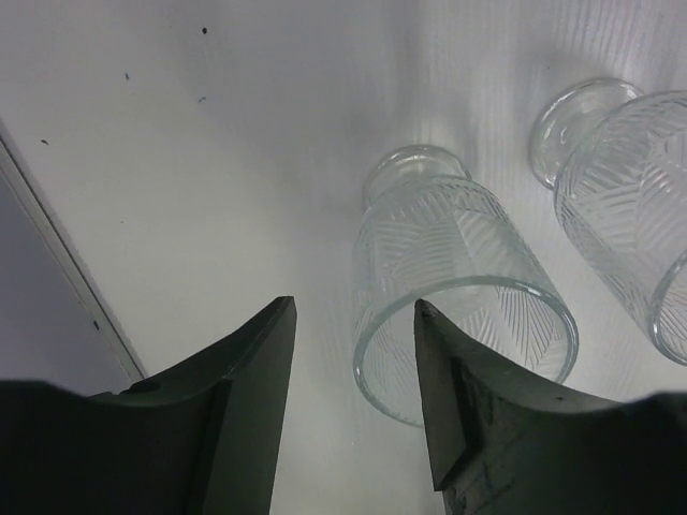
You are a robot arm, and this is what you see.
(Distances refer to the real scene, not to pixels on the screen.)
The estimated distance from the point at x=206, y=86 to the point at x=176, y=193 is 0.060 meters.
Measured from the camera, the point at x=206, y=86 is 0.189 meters away.
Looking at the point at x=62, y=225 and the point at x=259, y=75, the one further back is the point at x=62, y=225.
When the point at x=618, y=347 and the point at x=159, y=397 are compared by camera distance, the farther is the point at x=618, y=347.
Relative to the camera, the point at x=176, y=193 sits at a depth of 0.220 meters.
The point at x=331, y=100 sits 0.192 meters from the camera.
